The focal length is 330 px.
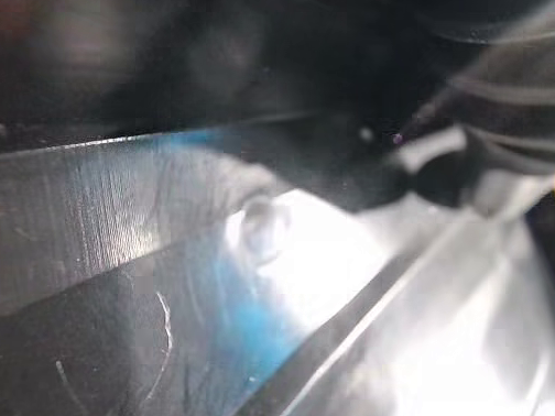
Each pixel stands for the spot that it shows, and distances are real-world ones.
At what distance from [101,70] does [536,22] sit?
2.91 inches

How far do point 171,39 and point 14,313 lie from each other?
0.180 feet

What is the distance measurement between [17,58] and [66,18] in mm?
10

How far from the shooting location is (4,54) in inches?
1.96

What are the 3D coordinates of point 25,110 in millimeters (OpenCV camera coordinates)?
(-44, -17, 60)

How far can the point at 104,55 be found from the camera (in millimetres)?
58

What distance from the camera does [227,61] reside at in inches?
2.78

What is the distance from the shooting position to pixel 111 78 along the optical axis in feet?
0.21

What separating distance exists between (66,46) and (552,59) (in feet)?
0.26

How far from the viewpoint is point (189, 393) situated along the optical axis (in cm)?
7.2

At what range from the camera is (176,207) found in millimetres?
81

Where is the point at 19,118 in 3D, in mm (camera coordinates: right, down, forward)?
(-45, -16, 60)

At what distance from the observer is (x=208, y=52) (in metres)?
0.07

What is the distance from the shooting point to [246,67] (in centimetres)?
7.4

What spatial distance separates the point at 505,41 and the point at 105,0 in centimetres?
6.6

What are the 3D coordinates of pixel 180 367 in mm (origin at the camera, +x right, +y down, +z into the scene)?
(-21, 35, 73)

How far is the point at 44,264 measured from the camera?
0.207 ft
